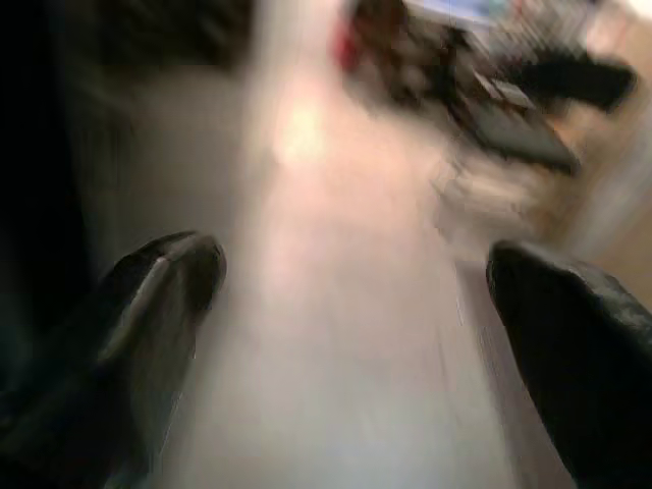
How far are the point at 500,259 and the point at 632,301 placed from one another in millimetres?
30

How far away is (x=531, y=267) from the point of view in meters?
0.084

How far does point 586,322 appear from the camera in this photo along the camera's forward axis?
0.068 metres

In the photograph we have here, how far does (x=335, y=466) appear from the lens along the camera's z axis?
2.727ft

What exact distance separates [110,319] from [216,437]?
87.8 cm

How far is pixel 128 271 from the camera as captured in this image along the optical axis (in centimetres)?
7.2

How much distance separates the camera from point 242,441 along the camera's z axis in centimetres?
83.4

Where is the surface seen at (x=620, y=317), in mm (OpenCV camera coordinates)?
(45, 12, 63)

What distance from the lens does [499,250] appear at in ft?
0.327

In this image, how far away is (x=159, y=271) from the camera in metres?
0.073

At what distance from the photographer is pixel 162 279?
72 millimetres

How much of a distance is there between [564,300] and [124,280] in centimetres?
7.7

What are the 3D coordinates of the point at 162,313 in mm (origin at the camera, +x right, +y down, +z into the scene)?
(-27, 12, 69)

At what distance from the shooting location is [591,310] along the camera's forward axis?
6.7 cm

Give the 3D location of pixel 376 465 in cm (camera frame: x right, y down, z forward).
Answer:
(10.5, 45.8, 84.4)
